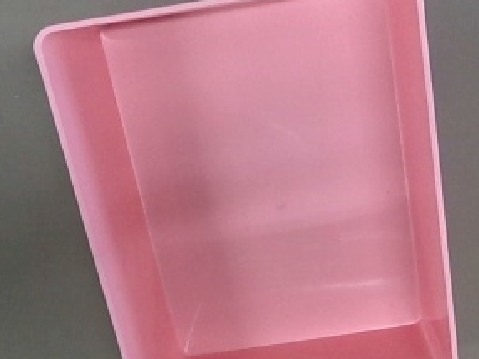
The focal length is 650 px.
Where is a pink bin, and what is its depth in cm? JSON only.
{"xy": [247, 135], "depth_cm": 51.7}
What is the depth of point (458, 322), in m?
0.573
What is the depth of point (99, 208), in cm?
45.5
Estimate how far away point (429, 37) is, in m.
0.495
